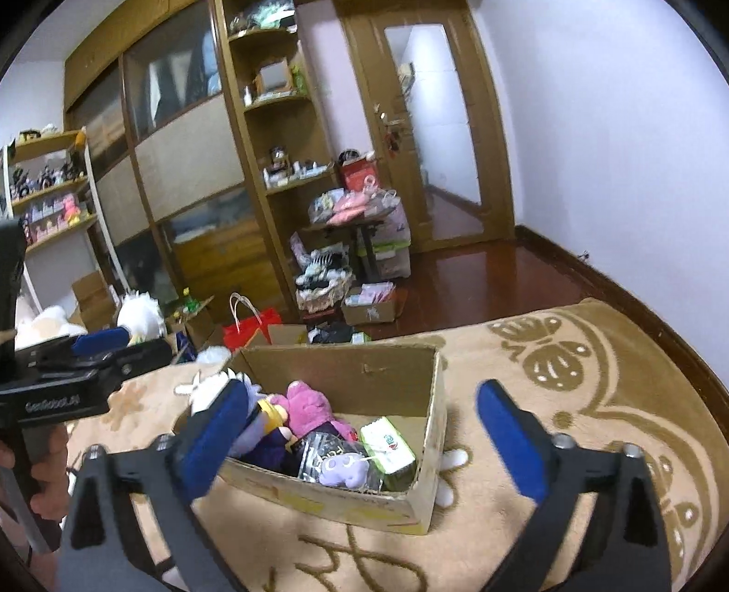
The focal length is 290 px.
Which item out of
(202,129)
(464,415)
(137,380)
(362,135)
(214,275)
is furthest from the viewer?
(362,135)

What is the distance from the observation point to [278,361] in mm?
318

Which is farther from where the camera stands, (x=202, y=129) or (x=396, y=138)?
(x=396, y=138)

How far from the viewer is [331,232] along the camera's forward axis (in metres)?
1.554

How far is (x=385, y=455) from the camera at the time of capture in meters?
0.193

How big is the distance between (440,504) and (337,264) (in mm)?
1328

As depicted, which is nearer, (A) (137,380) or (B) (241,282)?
(A) (137,380)

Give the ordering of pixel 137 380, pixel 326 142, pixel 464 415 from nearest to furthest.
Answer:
pixel 464 415, pixel 137 380, pixel 326 142

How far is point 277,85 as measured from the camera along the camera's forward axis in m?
1.153

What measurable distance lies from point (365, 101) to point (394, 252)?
1.020 m

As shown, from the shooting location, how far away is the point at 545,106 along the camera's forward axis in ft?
3.526

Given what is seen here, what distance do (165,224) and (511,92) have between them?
2.319 metres

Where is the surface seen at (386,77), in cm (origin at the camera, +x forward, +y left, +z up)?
(145.1, -14.4, 142.0)

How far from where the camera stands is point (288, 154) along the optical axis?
1360mm

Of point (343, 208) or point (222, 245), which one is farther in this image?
point (222, 245)

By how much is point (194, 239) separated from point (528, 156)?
2117 millimetres

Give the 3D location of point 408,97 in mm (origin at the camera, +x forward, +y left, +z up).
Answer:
(1551, -292, 1329)

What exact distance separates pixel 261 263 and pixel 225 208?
365mm

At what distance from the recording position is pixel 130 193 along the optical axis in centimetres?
116.2

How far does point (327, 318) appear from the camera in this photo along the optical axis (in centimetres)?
134.8

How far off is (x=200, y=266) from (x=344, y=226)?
91.2cm

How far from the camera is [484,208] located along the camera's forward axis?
184.9cm

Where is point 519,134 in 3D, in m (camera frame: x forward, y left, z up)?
(1.476, -1.036, 1.085)
